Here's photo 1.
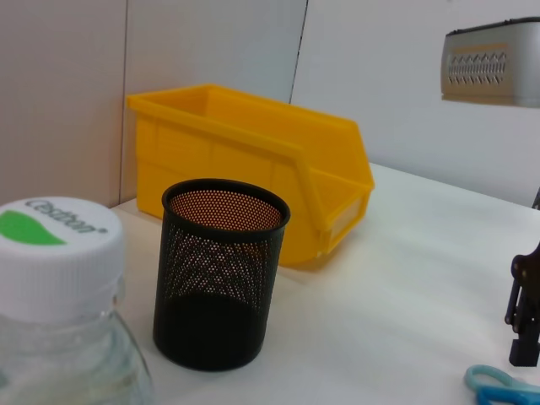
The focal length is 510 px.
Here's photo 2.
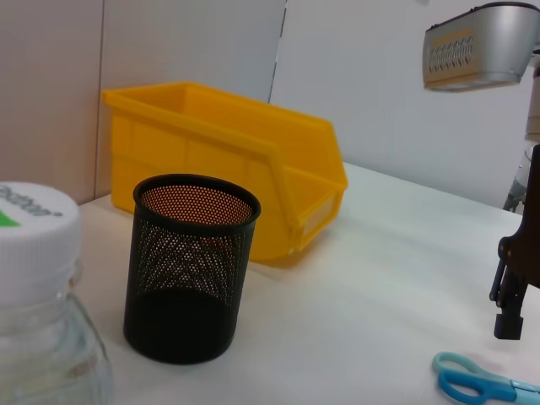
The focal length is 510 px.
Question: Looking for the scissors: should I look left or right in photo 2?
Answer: right

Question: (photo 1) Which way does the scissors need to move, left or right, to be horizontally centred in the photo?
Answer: left

